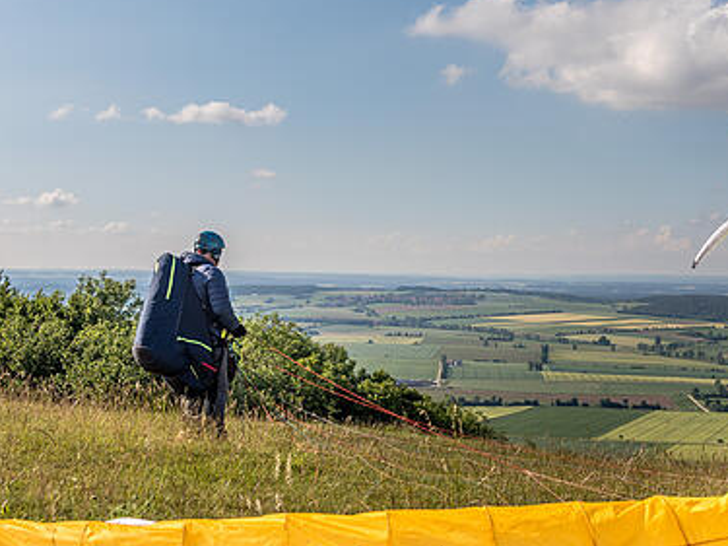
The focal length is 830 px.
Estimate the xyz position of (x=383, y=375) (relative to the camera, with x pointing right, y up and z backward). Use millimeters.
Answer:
(584, -2645, -21833)

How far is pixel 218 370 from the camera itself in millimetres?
10793

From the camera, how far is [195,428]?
10765 millimetres

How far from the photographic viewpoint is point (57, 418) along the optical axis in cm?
1168

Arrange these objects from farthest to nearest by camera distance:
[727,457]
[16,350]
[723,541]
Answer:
[16,350] > [727,457] > [723,541]

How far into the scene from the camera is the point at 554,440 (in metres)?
16.7

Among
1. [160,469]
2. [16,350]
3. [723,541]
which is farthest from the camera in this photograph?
[16,350]

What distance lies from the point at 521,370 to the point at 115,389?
6353cm

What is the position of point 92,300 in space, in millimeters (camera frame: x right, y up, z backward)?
(-6779, -637, -22570)

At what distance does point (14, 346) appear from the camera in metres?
20.6

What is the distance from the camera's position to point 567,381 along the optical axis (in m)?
71.0

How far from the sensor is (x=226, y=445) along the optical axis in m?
10.1

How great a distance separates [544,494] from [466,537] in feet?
16.6

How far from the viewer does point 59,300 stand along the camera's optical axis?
22.7 meters

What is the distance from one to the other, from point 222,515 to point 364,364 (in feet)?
51.0

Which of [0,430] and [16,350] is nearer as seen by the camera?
[0,430]

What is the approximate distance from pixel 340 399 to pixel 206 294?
1120 cm

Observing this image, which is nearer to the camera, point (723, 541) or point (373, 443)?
point (723, 541)

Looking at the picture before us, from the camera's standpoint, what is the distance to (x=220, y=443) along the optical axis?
1019 centimetres

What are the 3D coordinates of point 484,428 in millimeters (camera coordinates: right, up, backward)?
(3310, -4189, -22480)

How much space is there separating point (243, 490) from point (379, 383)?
1344 cm

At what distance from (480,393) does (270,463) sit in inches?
2028

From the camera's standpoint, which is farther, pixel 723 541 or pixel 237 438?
pixel 237 438
